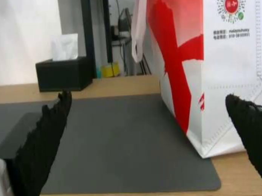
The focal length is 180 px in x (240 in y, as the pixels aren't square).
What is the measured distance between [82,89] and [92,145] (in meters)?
0.396

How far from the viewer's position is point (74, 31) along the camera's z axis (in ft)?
3.405

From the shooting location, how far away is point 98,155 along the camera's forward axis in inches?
14.87

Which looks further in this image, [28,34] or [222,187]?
[28,34]

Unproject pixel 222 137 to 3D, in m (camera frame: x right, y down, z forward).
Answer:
(0.161, 0.052, 0.319)

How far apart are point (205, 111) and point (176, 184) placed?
10.4 cm

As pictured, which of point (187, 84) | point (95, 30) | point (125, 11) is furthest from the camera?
point (125, 11)

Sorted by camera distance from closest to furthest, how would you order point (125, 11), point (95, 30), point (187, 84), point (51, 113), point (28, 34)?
point (51, 113)
point (187, 84)
point (28, 34)
point (95, 30)
point (125, 11)

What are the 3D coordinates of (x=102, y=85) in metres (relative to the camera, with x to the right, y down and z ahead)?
(-0.126, -0.041, 0.811)

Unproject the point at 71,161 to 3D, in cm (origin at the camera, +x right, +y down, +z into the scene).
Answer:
(-12.0, 9.5, 37.1)

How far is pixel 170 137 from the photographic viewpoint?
1.338 feet

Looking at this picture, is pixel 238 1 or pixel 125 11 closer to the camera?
pixel 238 1

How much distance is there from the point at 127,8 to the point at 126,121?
2605mm

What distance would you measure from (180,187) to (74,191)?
6.77 inches

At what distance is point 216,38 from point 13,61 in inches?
39.64

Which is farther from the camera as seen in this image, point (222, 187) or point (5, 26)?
point (5, 26)

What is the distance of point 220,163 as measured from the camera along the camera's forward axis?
0.326 meters

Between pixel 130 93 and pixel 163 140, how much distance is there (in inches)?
12.00

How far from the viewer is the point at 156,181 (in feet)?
1.003

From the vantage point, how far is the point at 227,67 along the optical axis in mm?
301

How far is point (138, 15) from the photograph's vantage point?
1.198 feet

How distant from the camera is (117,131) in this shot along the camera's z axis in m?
0.451

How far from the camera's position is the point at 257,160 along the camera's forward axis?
0.096 meters
